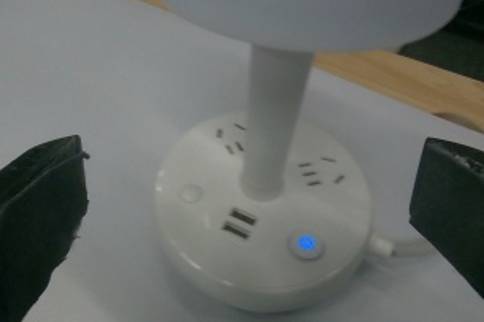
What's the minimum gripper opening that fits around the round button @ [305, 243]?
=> I'd put it at 1.6 cm.
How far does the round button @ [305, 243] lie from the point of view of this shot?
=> About 16.2 cm.
